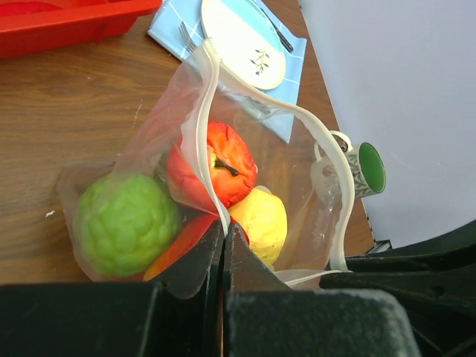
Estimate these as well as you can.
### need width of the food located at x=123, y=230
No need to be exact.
That'd be about 0.08 metres.

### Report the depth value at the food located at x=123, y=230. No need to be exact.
Estimated at 0.20 metres.

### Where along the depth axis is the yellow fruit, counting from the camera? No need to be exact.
Close to 0.24 metres.

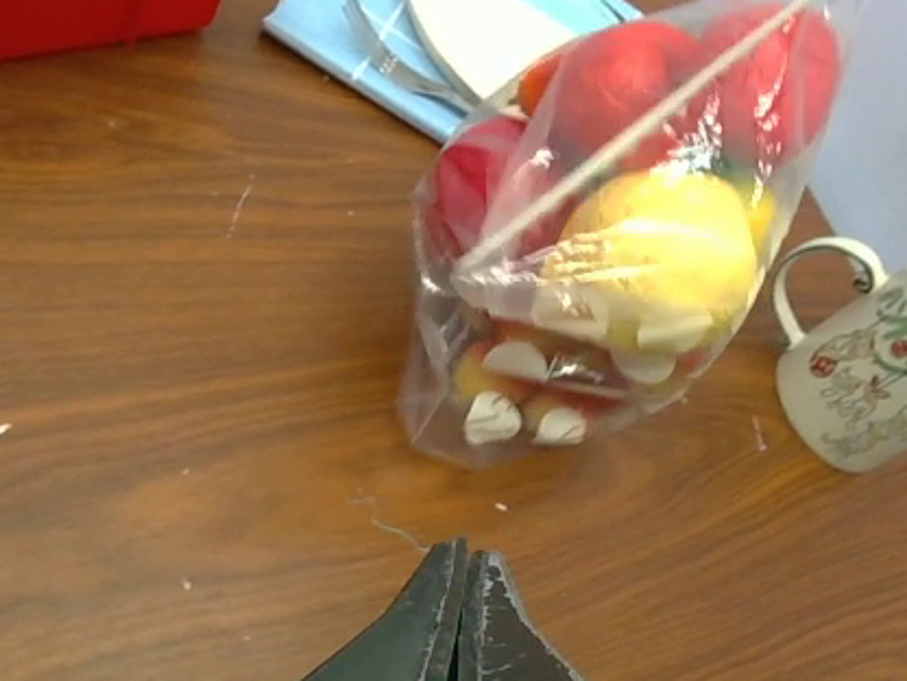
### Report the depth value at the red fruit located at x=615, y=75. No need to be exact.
Estimated at 0.27 metres.

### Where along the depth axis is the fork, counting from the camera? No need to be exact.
Close to 0.51 metres.

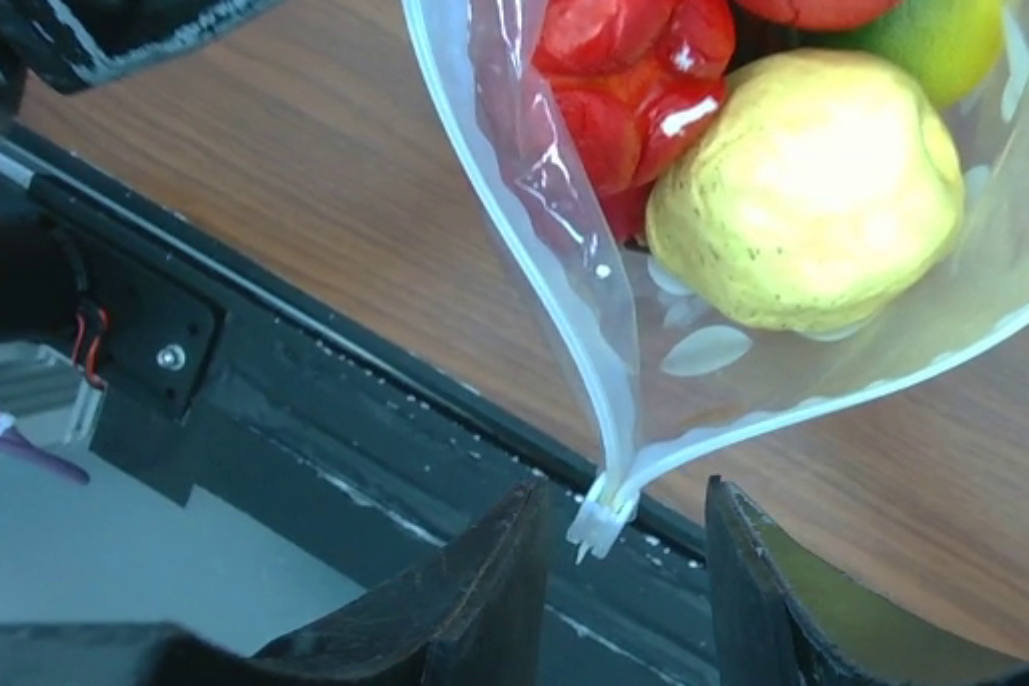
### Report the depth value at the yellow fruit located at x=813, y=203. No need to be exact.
Estimated at 0.18 metres.

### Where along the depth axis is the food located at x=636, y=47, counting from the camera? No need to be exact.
Close to 0.17 metres.

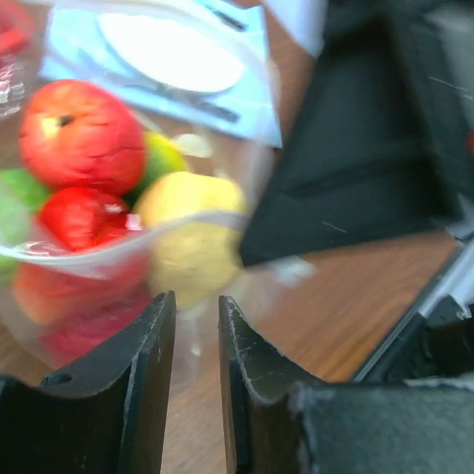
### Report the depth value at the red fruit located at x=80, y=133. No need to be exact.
Estimated at 0.19 metres.

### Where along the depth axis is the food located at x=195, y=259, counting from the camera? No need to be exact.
Close to 0.22 metres.

